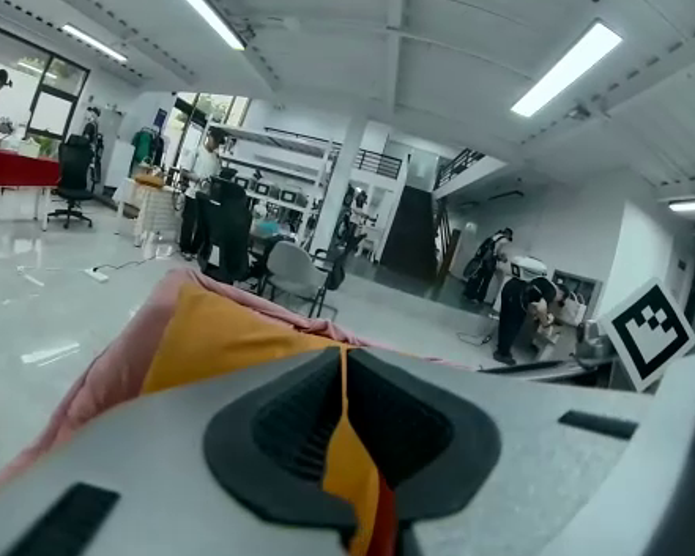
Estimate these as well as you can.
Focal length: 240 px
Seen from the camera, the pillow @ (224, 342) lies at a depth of 1.0 ft.
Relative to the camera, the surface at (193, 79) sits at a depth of 9.7 ft.
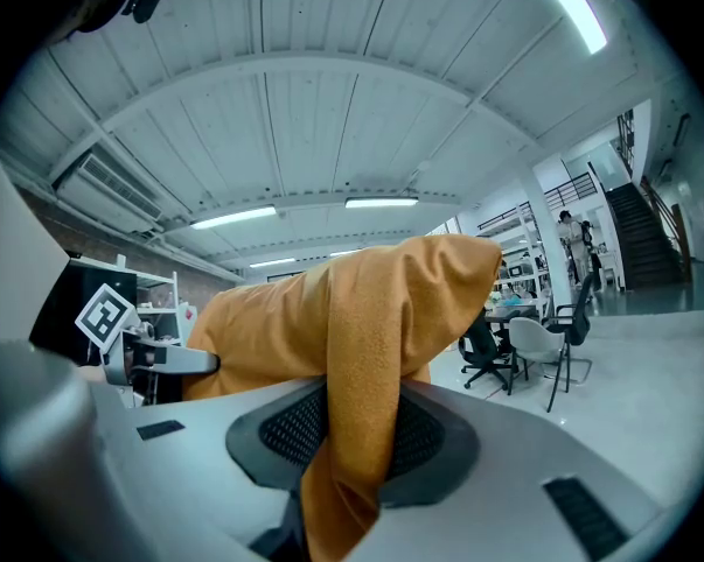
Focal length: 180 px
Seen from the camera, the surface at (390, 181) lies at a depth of 8.4 ft.
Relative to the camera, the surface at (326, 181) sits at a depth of 7.7 ft.
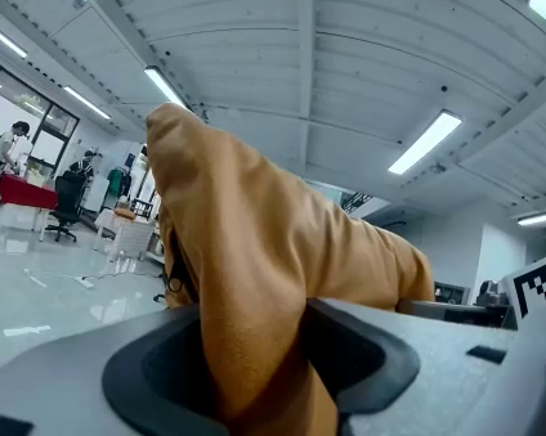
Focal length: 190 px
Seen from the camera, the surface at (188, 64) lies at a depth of 6.1 ft.
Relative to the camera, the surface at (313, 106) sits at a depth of 7.1 ft.
